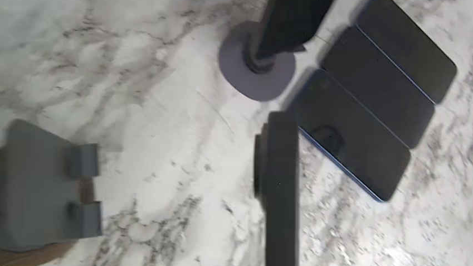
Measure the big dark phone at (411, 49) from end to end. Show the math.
True span ≈ 14.2 cm
Opposite edges: (366, 4), (449, 88)
Apparent span = √((449 - 366)² + (88 - 4)²) = 118 px
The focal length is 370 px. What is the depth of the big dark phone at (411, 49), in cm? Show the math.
Depth = focal length · true span / apparent span = 370 · 14.2 / 118 = 44.5 cm
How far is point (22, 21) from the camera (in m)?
0.334
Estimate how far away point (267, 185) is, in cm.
8.6
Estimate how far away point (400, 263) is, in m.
0.392
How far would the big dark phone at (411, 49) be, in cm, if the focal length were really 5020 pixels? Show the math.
Depth = focal length · true span / apparent span = 5020 · 14.2 / 118 = 604.1 cm
